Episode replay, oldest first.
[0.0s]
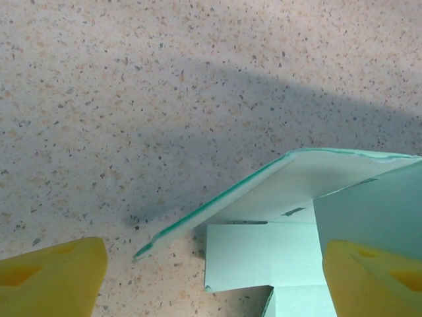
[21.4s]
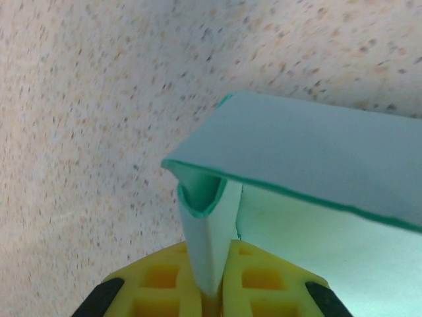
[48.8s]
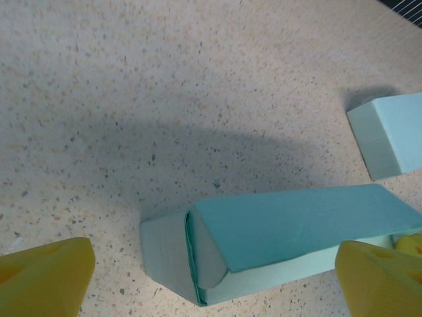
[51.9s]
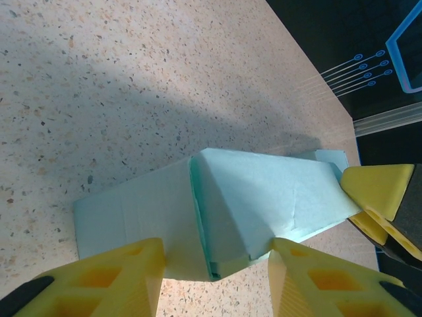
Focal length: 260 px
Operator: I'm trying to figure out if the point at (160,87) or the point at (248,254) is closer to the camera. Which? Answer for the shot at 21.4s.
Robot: Of the point at (160,87) and the point at (248,254), the lower depth value goes to the point at (248,254).
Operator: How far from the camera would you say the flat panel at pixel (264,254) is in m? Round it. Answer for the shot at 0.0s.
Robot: From the lens, the flat panel at pixel (264,254) is about 0.16m away.
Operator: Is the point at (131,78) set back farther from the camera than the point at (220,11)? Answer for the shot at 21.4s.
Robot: yep
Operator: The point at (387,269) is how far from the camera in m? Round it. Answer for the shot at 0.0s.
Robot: The distance from the camera to the point at (387,269) is 0.07m.
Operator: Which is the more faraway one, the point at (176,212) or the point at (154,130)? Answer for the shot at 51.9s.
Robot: Of the point at (176,212) and the point at (154,130), the one farther from the camera is the point at (154,130).
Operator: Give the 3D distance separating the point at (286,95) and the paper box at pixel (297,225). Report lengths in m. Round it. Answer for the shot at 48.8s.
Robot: The Euclidean distance from the point at (286,95) to the paper box at pixel (297,225) measures 0.23m.
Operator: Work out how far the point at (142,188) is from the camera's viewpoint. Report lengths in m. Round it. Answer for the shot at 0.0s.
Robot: The z-distance from the camera to the point at (142,188) is 0.16m.
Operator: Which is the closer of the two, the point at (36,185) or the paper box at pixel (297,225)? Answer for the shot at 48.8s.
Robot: Of the point at (36,185) and the paper box at pixel (297,225), the lower depth value goes to the paper box at pixel (297,225).
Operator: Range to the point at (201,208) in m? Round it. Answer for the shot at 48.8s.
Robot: The point at (201,208) appears at a camera distance of 0.12m.
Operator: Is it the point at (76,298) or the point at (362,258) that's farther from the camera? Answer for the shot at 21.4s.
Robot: Between the point at (76,298) and the point at (362,258), the greater distance from the camera belongs to the point at (76,298).
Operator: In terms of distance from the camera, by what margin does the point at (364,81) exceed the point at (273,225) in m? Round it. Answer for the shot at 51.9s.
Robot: Behind the point at (273,225), at a greater camera distance, sits the point at (364,81), by 0.53m.
